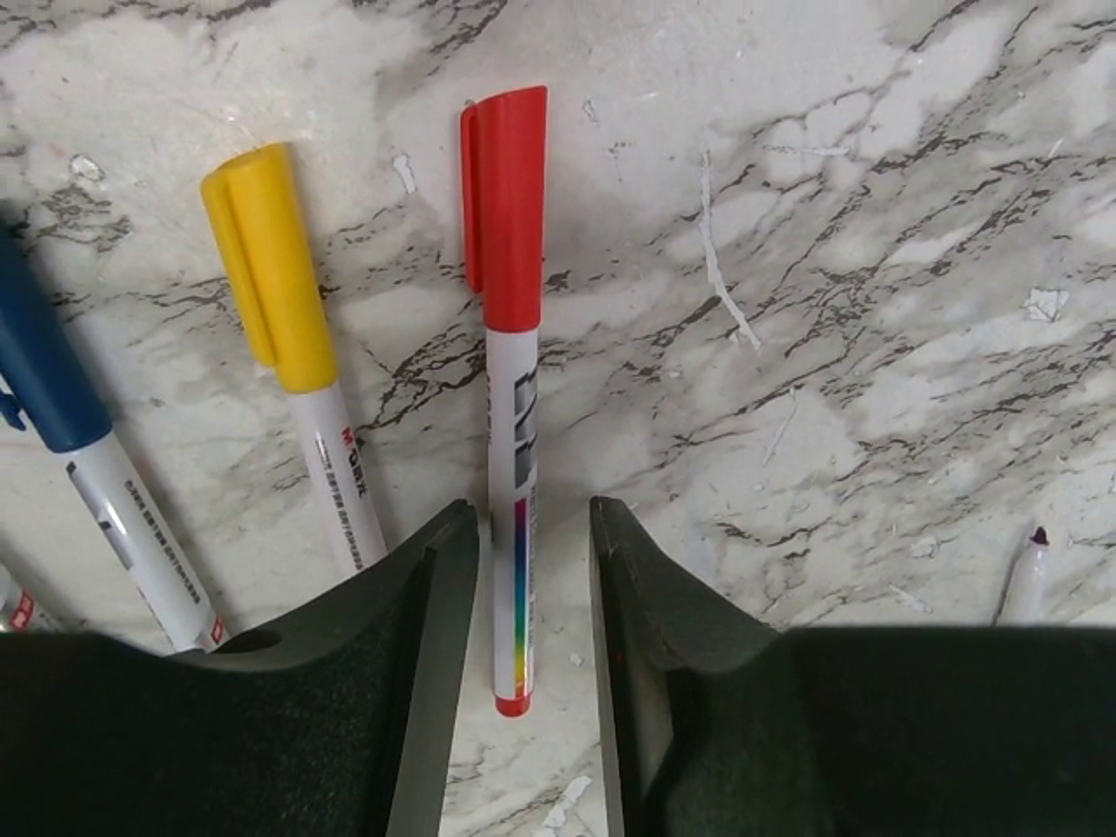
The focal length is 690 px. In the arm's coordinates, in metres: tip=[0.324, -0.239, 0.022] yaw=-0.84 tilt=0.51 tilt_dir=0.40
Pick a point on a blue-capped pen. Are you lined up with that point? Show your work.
Blue-capped pen: pixel (53, 382)
Spot straight below the gripper: (531, 512)
Offset right in the picture ≈ -0.083 m
Offset up in the picture ≈ 0.037 m
Picture right, in the arm's axes = (cos(yaw), sin(yaw)) = (cos(-0.84), sin(-0.84)) = (0.667, -0.745)
Picture up, in the arm's axes = (-sin(yaw), cos(yaw)) = (0.745, 0.667)
Move = offset right · picture right + offset up · picture up = -0.083 · (0.667, -0.745) + 0.037 · (0.745, 0.667) = (-0.028, 0.087) m
Goal = tip + move = (0.324, -0.239) + (-0.028, 0.087) = (0.296, -0.152) m
Length of the move = √((-0.028)² + 0.087²) = 0.091 m
Lined up (within 0.02 m)? 0.091 ≥ 0.02, so no
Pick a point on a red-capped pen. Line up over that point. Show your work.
Red-capped pen: pixel (508, 436)
Spot straight below the gripper: (531, 512)
Offset right in the picture ≈ -0.005 m
Offset up in the picture ≈ 0.021 m
Picture right, in the arm's axes = (cos(yaw), sin(yaw)) = (cos(-0.84), sin(-0.84)) = (0.667, -0.745)
Picture up, in the arm's axes = (-sin(yaw), cos(yaw)) = (0.745, 0.667)
Move = offset right · picture right + offset up · picture up = -0.005 · (0.667, -0.745) + 0.021 · (0.745, 0.667) = (0.012, 0.018) m
Goal = tip + move = (0.324, -0.239) + (0.012, 0.018) = (0.336, -0.221) m
Length of the move = √(0.012² + 0.018²) = 0.022 m
Lined up to begin with (within 0.02 m)? 0.022 ≥ 0.02, so no
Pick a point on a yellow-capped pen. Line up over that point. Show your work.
Yellow-capped pen: pixel (279, 281)
Spot straight below the gripper: (531, 512)
Offset right in the picture ≈ -0.043 m
Offset up in the picture ≈ 0.054 m
Picture right, in the arm's axes = (cos(yaw), sin(yaw)) = (cos(-0.84), sin(-0.84)) = (0.667, -0.745)
Picture up, in the arm's axes = (-sin(yaw), cos(yaw)) = (0.745, 0.667)
Move = offset right · picture right + offset up · picture up = -0.043 · (0.667, -0.745) + 0.054 · (0.745, 0.667) = (0.012, 0.068) m
Goal = tip + move = (0.324, -0.239) + (0.012, 0.068) = (0.336, -0.171) m
Length of the move = √(0.012² + 0.068²) = 0.069 m
Lined up to begin with (within 0.02 m)? 0.069 ≥ 0.02, so no
